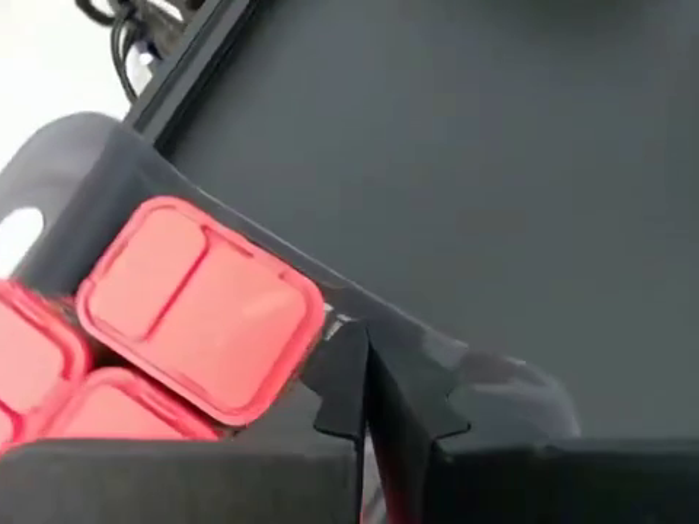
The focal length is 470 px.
Determine the distance from the surface at x=328, y=472 to the surface at x=239, y=296.
[1] 7 cm [2] 11 cm
Answer: [2]
At what distance from the camera does the surface at x=386, y=176 appear?
[1] 37 cm [2] 94 cm [3] 59 cm [4] 23 cm
Answer: [4]
Where along the depth axis is the surface at x=328, y=472, counting from the camera?
[1] 2 cm [2] 5 cm [3] 3 cm
Answer: [3]
I need to know which of the surface at x=280, y=191 and the surface at x=95, y=328 is farther from the camera.
[1] the surface at x=280, y=191 [2] the surface at x=95, y=328
Answer: [1]
distance from the surface at x=280, y=191 to the surface at x=386, y=176?
[1] 50 cm [2] 11 cm [3] 5 cm [4] 23 cm
Answer: [3]
